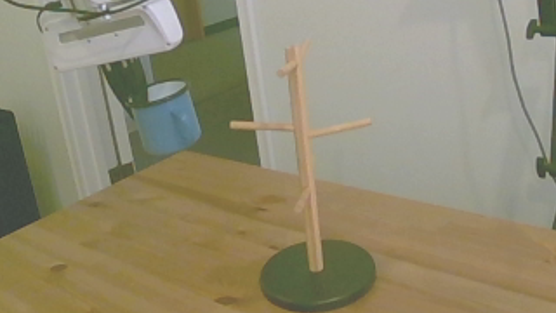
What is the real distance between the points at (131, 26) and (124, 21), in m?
0.01
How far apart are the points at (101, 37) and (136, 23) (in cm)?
5.8
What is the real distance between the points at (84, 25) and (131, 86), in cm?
10.1
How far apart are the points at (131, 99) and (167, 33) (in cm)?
13.0
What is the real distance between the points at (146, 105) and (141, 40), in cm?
10.6
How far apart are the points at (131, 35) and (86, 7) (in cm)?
6.6
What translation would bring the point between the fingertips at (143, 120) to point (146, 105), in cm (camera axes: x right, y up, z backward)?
0.7, 2.2, 0.9
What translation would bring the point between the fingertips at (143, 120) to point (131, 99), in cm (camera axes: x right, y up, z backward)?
-1.3, 3.0, 1.5
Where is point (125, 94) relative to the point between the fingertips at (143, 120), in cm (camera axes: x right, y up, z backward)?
-1.9, 3.7, 2.1
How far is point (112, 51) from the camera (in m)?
0.91
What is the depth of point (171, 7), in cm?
88.3
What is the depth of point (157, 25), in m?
0.86
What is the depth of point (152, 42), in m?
0.88
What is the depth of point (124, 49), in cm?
89.7
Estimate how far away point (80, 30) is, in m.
0.91
